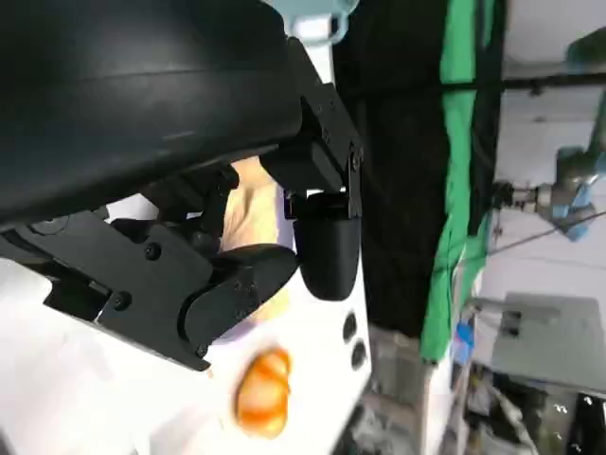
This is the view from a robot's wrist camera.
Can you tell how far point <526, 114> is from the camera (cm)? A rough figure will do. 160
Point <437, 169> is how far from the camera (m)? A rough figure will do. 0.86
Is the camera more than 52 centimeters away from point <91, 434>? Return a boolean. false
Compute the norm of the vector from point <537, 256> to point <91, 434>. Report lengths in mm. 1898
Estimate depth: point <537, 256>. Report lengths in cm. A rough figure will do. 172
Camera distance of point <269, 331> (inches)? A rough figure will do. 19
